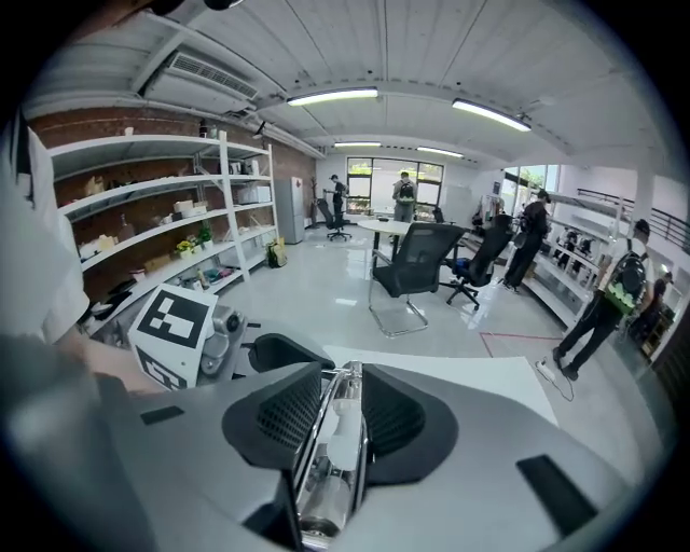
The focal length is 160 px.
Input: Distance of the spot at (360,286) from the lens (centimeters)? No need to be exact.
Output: approx. 234 cm
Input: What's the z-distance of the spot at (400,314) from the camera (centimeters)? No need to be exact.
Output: approx. 181 cm
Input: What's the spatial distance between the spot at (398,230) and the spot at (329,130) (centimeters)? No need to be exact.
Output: approx. 330 cm
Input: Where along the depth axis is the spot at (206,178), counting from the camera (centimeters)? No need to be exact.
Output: approx. 130 cm
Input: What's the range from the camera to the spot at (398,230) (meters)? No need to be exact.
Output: approx. 1.83 m
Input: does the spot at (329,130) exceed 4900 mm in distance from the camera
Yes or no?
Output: no
